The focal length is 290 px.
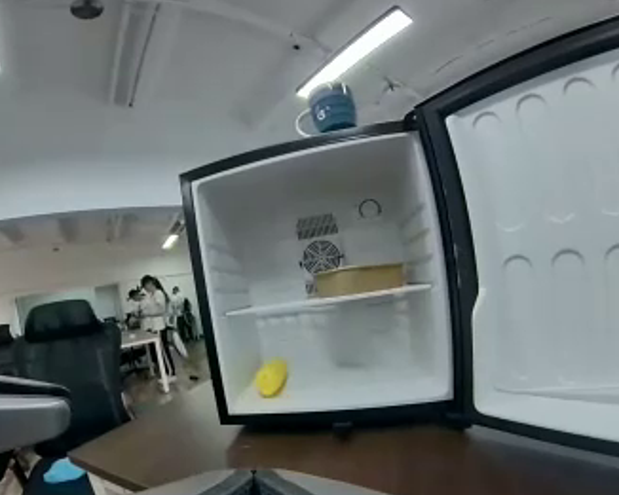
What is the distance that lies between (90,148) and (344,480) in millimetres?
3599

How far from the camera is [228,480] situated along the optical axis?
3.08 inches

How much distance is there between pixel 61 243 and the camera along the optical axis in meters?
3.917

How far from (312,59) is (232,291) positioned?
334.7 cm

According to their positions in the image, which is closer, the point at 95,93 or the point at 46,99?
the point at 46,99

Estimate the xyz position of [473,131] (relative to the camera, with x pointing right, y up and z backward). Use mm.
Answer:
(216, 158, -368)

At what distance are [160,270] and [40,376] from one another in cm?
444.0

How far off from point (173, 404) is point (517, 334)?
2.399ft

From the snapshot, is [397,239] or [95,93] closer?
[397,239]

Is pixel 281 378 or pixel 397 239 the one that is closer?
pixel 281 378

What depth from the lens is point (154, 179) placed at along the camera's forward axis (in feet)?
9.845

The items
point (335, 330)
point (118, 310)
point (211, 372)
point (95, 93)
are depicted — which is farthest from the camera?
point (118, 310)

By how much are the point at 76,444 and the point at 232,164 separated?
138.5 centimetres

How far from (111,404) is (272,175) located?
124.7cm

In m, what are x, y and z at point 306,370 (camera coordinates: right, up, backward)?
(-0.001, -0.281, -0.619)

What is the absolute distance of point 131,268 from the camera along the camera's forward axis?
4.630 meters

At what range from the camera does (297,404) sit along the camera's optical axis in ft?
1.420

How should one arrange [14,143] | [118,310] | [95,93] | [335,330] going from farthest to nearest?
[118,310] → [95,93] → [14,143] → [335,330]

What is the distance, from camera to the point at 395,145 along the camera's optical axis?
0.480 meters

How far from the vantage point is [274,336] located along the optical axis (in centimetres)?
65.2

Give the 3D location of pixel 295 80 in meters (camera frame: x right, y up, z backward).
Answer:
(-0.114, 1.976, -3.331)

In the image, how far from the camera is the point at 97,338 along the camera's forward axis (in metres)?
1.049

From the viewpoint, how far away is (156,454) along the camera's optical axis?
0.358 metres
